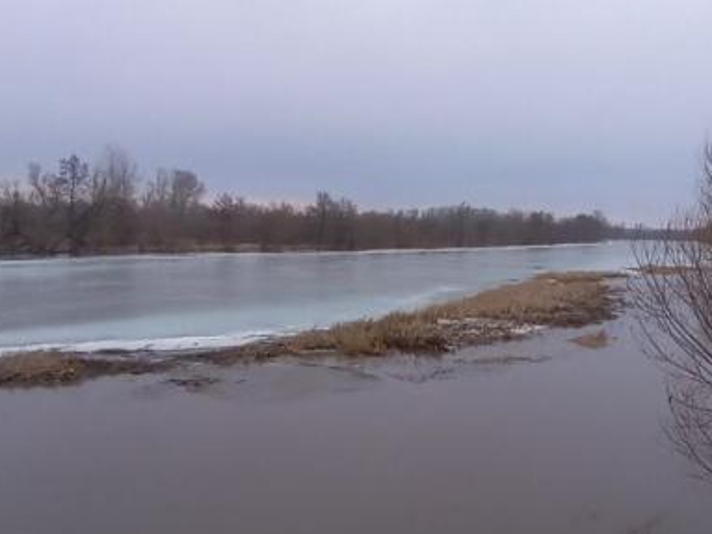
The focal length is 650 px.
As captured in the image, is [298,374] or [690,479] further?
[298,374]

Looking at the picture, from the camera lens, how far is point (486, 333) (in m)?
20.2

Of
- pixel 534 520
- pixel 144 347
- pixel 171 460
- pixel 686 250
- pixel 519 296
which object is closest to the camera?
pixel 686 250

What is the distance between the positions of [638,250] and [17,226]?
241 feet

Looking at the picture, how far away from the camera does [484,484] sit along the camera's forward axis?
334 inches

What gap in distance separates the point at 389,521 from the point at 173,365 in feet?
31.1

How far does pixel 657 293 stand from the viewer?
16.3 ft

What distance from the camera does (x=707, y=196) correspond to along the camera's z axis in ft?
16.8

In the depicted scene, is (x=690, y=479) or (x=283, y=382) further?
(x=283, y=382)

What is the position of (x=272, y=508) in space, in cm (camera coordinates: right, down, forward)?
(-98, 293, 792)

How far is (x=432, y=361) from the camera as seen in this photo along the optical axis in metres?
16.6

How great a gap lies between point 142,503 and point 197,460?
146cm

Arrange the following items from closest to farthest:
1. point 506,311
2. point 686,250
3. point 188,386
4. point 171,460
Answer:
point 686,250
point 171,460
point 188,386
point 506,311

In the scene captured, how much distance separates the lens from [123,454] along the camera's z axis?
9.83 m

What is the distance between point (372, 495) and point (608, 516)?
294cm

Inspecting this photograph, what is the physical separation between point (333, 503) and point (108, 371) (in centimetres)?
880

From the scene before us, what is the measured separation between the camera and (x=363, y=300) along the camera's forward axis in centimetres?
3011

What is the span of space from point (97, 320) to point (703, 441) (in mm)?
20835

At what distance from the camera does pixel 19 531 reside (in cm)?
757

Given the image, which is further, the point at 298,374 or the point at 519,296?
the point at 519,296

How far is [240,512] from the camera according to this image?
7.83m

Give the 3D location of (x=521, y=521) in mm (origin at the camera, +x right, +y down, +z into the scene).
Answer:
(1983, 3041, 7441)

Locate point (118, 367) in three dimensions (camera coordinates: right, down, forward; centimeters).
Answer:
(-532, 231, 1540)
